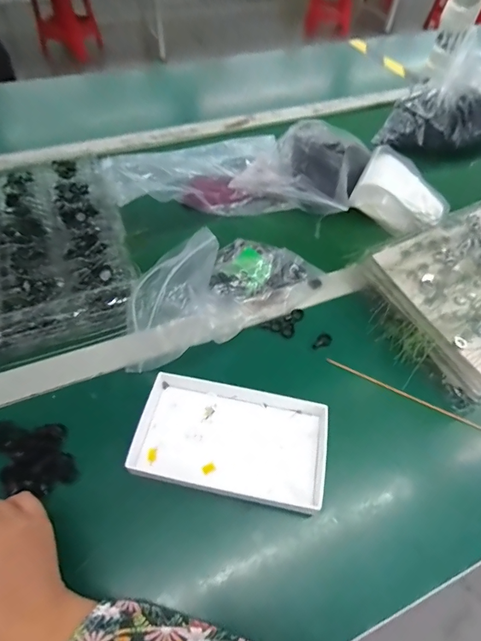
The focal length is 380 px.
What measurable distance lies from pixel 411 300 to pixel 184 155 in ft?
1.673

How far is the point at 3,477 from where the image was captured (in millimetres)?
350

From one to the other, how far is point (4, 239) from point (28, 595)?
16.54 inches

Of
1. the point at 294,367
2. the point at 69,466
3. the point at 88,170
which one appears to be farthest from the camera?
the point at 88,170

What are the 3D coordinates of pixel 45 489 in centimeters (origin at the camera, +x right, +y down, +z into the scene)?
(-17.7, 15.4, 34.5)

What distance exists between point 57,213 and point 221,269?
0.264m

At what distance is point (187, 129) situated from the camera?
76.3cm

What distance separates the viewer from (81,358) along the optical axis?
0.433 m

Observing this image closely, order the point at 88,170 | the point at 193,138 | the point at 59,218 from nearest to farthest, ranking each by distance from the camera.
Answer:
the point at 59,218 → the point at 88,170 → the point at 193,138

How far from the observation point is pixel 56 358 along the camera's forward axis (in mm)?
433

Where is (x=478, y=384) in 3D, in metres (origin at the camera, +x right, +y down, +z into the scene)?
(0.242, 0.065, 0.386)

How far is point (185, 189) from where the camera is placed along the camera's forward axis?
602 mm

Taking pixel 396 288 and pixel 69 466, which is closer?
pixel 69 466

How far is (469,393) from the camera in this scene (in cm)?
39.5

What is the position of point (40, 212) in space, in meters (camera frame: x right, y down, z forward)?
(-0.284, -0.154, 0.538)

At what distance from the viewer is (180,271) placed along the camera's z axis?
0.408m

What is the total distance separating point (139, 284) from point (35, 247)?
0.574 feet

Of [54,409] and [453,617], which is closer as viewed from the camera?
[54,409]

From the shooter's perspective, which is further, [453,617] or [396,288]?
[453,617]

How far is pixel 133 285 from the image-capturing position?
16.96 inches

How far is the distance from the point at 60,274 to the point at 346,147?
1.471ft

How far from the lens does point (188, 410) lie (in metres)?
0.396

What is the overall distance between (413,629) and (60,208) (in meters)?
1.187
